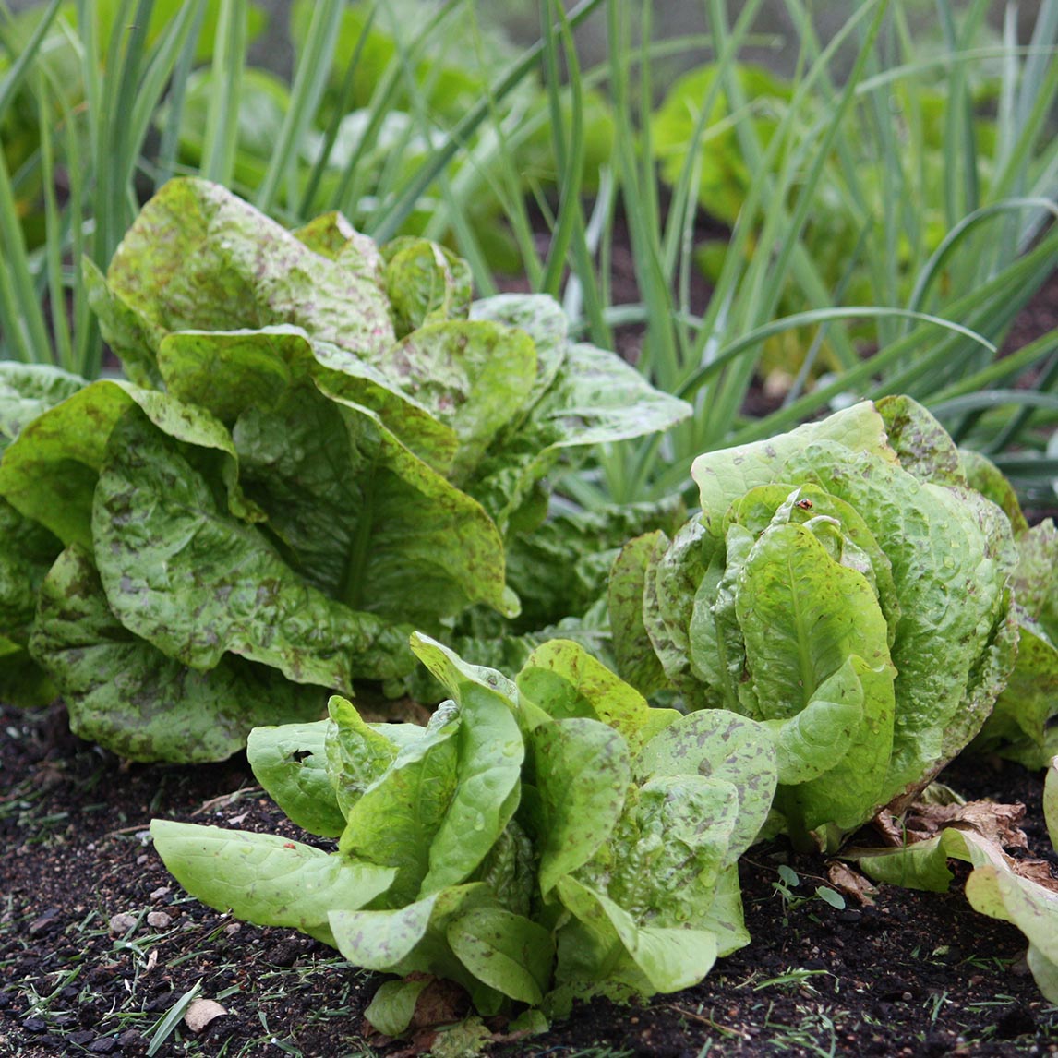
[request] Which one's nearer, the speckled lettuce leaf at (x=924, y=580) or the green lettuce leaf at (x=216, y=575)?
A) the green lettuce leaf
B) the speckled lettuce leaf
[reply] B
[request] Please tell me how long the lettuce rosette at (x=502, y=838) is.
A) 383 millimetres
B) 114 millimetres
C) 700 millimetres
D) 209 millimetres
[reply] D
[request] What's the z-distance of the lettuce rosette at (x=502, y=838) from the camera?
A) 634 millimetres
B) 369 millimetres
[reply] A
